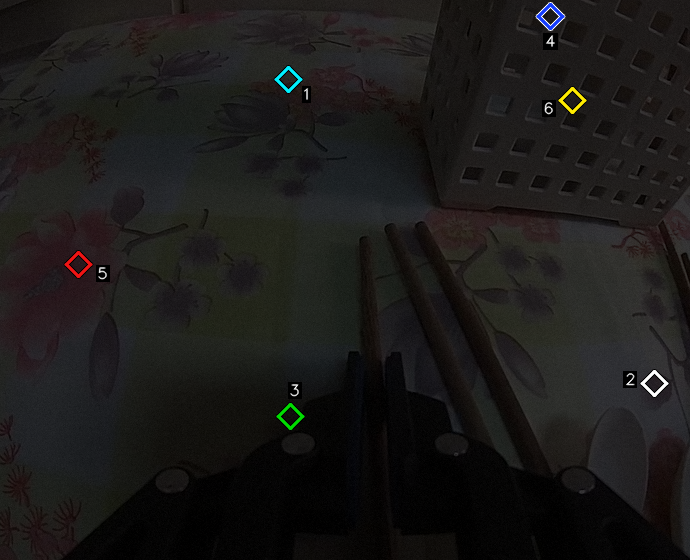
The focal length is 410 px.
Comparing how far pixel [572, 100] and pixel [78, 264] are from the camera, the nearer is pixel [572, 100].
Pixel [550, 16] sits 0.10 meters from the camera.
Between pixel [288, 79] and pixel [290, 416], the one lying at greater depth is pixel [288, 79].
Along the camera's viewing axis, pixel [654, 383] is 0.14 meters out.
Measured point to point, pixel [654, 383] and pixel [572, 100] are 0.12 meters apart.
